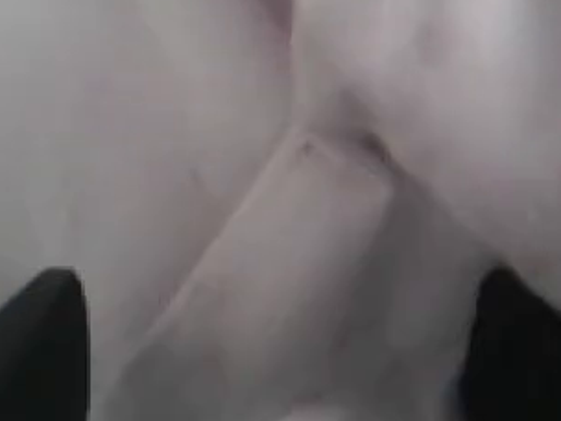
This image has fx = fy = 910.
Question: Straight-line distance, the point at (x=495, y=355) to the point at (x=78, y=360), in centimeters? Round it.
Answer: 5

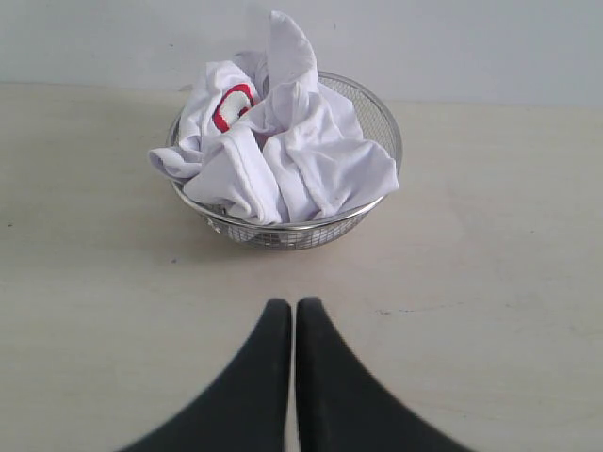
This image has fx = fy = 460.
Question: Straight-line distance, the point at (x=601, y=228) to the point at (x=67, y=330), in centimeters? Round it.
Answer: 46

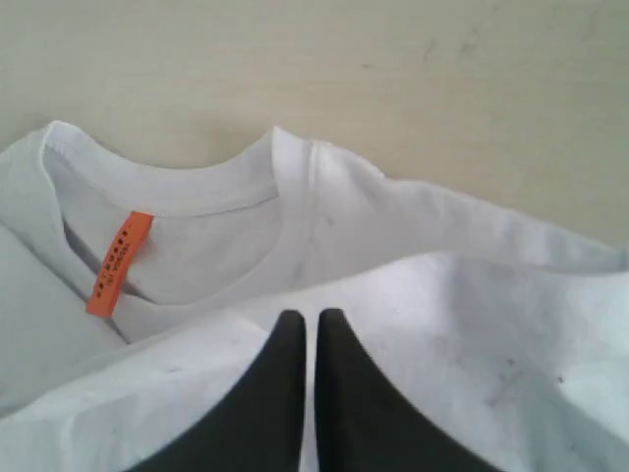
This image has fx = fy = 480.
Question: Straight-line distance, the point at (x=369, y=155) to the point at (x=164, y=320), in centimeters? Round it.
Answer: 12

